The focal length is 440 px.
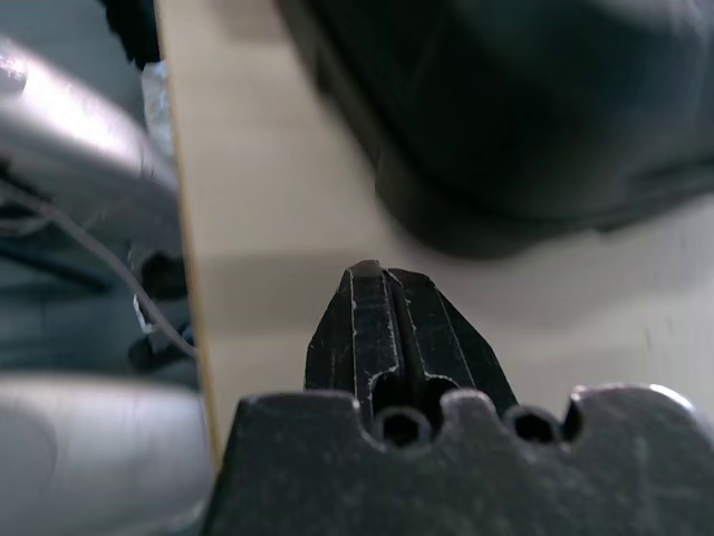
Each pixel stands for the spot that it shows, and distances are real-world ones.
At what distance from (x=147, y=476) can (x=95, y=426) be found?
0.042m

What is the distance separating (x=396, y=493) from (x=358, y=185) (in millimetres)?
107

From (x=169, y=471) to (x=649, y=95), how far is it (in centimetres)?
28.5

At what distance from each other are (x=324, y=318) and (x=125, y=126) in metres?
0.369

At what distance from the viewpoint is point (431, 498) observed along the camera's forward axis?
0.043 m

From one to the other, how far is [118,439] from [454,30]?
0.271m

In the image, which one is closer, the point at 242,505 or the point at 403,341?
the point at 242,505

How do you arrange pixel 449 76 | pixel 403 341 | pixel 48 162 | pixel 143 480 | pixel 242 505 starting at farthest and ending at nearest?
pixel 48 162
pixel 143 480
pixel 449 76
pixel 403 341
pixel 242 505

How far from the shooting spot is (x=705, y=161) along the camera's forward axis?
0.119m

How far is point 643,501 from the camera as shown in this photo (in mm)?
43

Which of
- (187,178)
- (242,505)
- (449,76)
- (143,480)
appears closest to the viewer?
(242,505)

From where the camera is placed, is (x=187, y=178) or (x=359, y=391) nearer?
(x=359, y=391)

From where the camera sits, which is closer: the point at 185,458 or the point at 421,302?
the point at 421,302

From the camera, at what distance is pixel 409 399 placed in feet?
0.218

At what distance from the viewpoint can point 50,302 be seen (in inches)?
29.99

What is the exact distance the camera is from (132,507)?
24.5 cm

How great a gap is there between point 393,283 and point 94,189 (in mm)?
368

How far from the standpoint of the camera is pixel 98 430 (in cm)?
25.3

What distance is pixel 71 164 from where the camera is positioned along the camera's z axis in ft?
1.110

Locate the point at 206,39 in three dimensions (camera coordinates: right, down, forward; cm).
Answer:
(-5.3, -8.3, 16.0)

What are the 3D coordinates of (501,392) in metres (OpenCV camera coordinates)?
(0.021, 0.018, 0.062)

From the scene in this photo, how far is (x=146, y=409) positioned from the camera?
272 millimetres

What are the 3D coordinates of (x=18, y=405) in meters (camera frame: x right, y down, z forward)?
(-0.186, 0.078, 0.242)
